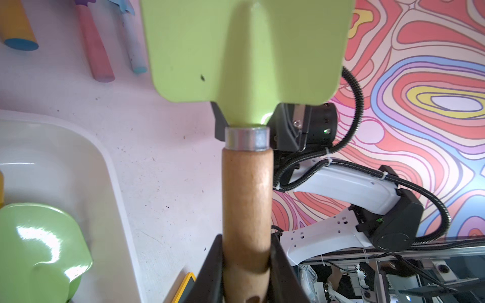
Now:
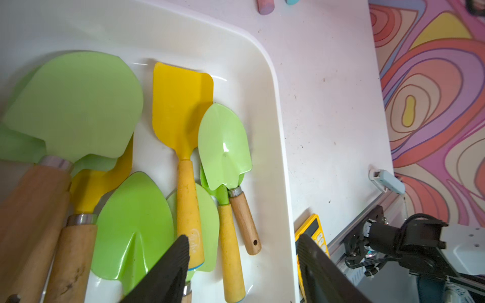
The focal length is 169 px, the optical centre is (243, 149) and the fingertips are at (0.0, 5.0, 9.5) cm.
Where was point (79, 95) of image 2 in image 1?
out of view
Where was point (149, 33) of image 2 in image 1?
out of view
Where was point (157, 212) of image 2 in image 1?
out of view
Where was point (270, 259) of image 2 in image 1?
out of view
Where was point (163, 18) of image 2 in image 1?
out of view
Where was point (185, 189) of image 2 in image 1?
out of view
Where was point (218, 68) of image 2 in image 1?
[25, 152]
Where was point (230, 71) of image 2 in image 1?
[45, 153]
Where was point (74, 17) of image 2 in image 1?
out of view
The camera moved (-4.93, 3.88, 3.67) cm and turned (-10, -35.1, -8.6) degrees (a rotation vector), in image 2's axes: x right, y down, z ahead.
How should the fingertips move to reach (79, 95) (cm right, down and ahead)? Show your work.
In image 1: out of view, so can't triangulate
Depth by eye ≈ 13.5 cm
Right of the camera ≈ -13.1 cm
Down from the camera ≈ -4.0 cm
Offset = (right, down, depth) - fingertips = (-13.1, -4.0, 13.5) - (0.0, 5.0, 9.5) = (-13.1, -9.0, 4.0) cm
Between the fingers? no
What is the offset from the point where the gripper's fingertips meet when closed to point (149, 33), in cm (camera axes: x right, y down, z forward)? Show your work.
In image 1: out of view, so can't triangulate
Depth by eye ≈ 15.9 cm
Right of the camera ≈ -8.8 cm
Down from the camera ≈ -10.2 cm
Offset = (right, down, depth) - fingertips = (-8.8, -10.2, 15.9) - (0.0, 5.0, 9.5) = (-8.8, -15.2, 6.4) cm
Between the fingers? no
